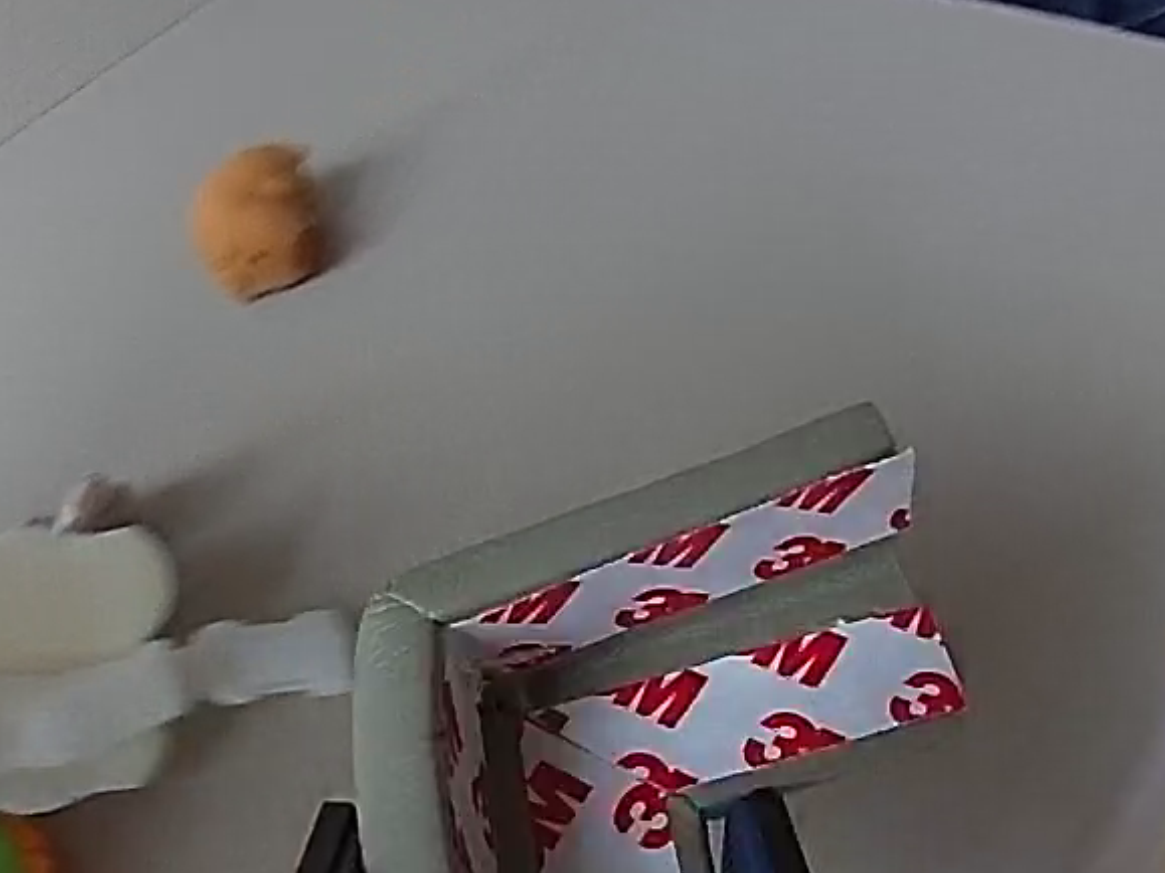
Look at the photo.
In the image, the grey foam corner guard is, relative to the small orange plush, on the right.
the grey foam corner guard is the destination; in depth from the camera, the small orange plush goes closer
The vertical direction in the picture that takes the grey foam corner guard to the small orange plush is up.
